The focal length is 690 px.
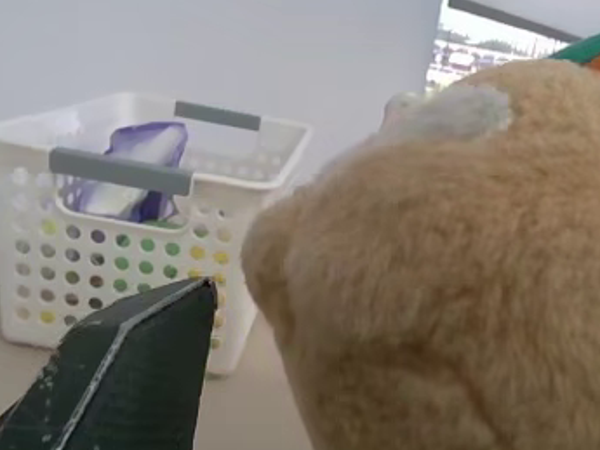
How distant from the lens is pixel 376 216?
0.263 feet

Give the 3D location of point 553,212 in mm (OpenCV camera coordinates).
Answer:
(30, -1, 77)

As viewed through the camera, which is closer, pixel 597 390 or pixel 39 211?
pixel 597 390

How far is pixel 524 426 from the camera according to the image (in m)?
0.075

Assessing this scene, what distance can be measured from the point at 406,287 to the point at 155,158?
0.460m

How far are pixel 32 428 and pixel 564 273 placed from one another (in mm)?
56

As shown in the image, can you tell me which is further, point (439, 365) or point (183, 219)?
point (183, 219)

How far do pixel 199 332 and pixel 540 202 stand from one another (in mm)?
46

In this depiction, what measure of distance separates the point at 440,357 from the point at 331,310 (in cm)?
1.4

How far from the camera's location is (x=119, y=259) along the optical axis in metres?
0.450

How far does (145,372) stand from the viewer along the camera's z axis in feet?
0.253

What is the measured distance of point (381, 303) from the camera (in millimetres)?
77

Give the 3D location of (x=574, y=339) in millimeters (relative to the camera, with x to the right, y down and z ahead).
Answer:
(31, 13, 73)

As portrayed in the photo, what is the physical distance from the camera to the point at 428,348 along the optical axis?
0.077 metres

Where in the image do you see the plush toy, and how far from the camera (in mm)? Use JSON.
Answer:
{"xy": [515, 325], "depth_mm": 73}

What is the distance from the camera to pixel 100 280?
1.508ft

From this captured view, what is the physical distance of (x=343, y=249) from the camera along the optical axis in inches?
3.21
